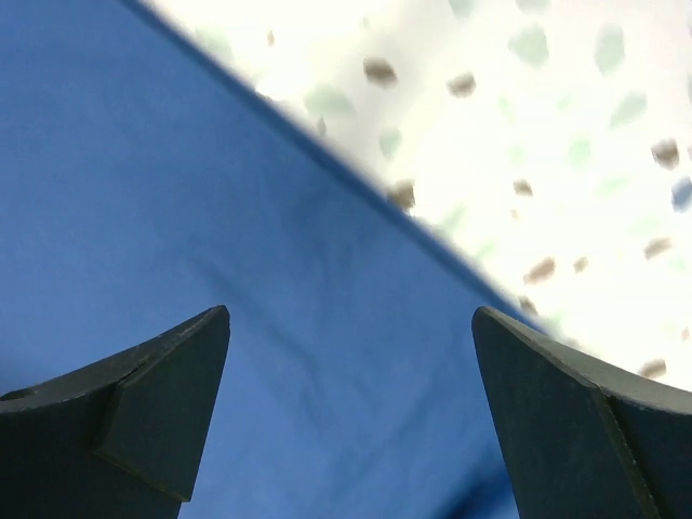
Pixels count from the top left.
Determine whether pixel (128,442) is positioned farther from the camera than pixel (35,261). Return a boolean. False
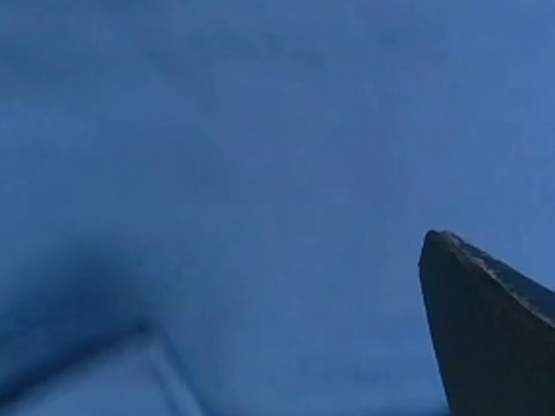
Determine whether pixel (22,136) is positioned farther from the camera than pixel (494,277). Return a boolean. True
